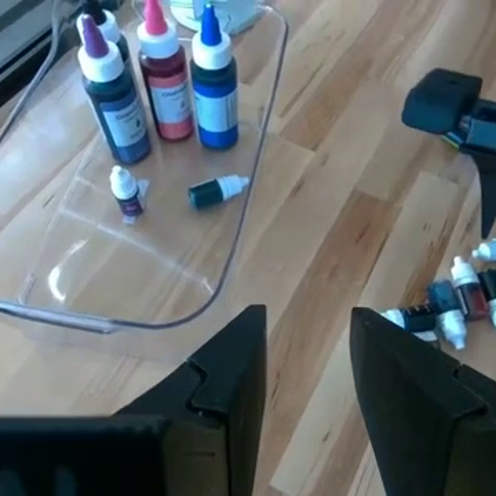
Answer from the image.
Query: Range to the small bottle @ (163, 54), in centimeters? Reply in plain English.
Result: It's roughly 32.3 cm from the lens.
Query: State the lateral offset of the small bottle @ (163, 54) with respect to the gripper tips. Use centimeters. Reply in plain English.
Result: Roughly 9.2 cm to the left for the small bottle @ (163, 54).
Query: In the hand cam, gripper up or down to aim squarely at the small bottle @ (163, 54)? Reply in plain English.
Result: I'd say up.
